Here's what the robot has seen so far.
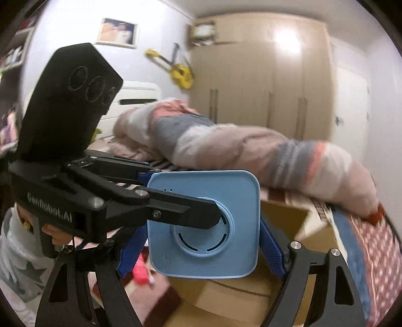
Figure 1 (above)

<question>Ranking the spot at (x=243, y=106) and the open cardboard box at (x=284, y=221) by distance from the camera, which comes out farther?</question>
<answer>The spot at (x=243, y=106)</answer>
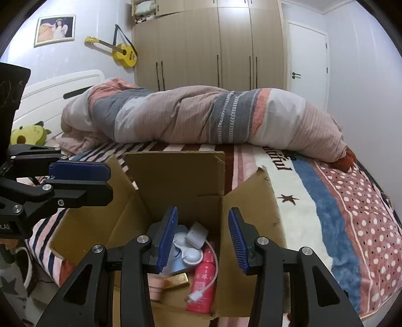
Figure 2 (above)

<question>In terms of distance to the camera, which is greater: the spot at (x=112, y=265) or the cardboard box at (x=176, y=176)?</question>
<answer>The cardboard box at (x=176, y=176)</answer>
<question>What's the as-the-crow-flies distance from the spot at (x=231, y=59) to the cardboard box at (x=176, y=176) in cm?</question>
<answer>203.0 centimetres</answer>
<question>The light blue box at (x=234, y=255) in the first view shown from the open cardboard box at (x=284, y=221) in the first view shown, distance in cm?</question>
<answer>15.5 centimetres</answer>
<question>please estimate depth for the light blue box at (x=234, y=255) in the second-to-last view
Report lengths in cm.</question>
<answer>9.1 centimetres</answer>
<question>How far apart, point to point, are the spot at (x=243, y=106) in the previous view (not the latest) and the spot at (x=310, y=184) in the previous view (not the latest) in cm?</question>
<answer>177.8 centimetres</answer>
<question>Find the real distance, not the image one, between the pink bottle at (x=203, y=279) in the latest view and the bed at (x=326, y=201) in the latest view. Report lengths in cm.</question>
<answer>35.4 centimetres</answer>
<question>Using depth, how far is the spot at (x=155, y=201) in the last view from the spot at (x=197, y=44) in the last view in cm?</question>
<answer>213.8 centimetres</answer>
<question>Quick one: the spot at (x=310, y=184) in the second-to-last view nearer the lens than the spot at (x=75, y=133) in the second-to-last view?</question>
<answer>Nope</answer>
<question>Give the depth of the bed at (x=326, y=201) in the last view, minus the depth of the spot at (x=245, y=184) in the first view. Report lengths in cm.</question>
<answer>20.1 centimetres</answer>
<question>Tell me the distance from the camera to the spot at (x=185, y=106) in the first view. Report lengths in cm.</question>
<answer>94.9 centimetres</answer>
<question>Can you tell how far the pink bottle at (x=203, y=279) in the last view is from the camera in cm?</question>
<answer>18.1 centimetres</answer>
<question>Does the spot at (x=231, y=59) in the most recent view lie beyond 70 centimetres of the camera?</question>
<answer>Yep</answer>
